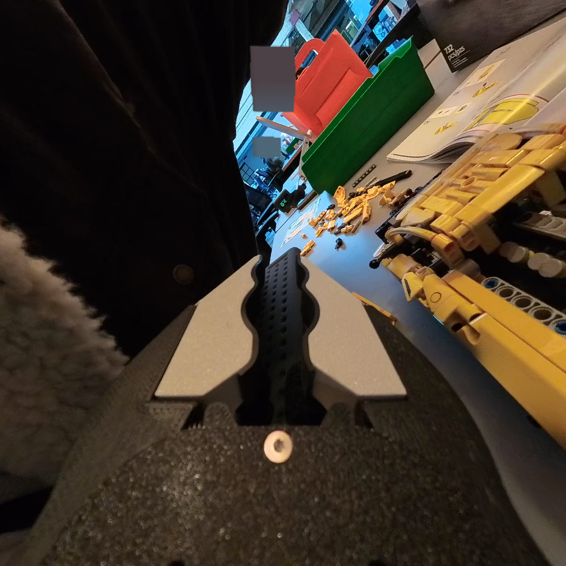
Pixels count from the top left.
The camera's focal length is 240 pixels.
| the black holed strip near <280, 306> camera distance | 34.8 cm |
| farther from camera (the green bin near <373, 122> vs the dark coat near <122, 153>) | the green bin |
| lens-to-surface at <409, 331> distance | 18.1 cm |
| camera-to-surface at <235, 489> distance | 4.4 cm |
